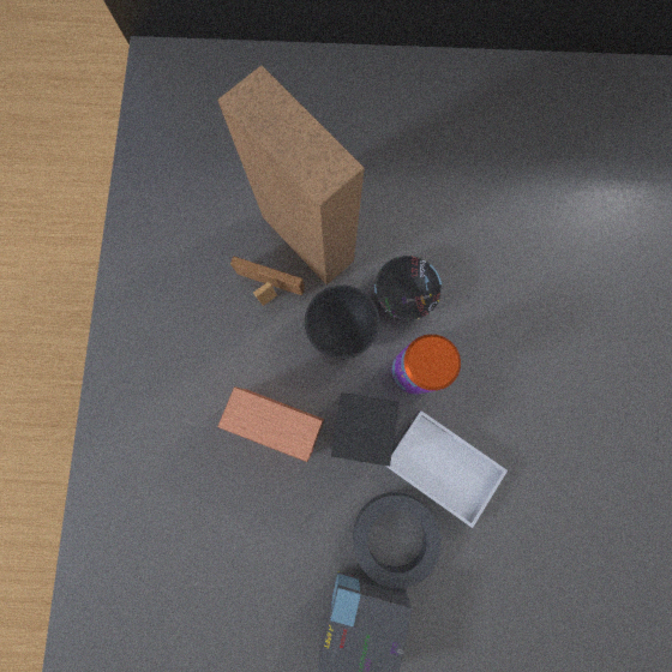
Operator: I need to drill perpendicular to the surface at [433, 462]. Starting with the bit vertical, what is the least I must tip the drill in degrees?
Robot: Approximately 0°
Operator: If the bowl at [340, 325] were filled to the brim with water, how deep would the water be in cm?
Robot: Approximately 4 centimeters
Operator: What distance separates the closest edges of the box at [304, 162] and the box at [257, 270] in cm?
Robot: Approximately 3 centimeters
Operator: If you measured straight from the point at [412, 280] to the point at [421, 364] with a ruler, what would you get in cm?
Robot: Approximately 18 centimeters
